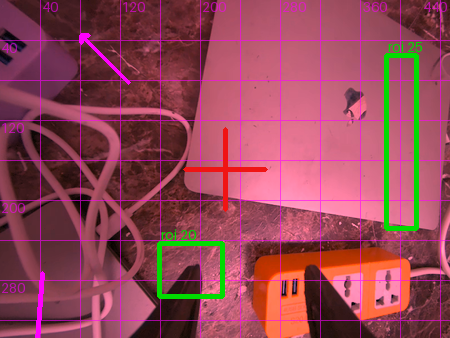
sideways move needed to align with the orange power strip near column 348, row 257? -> right 95 mm
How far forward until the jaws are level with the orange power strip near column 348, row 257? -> 65 mm
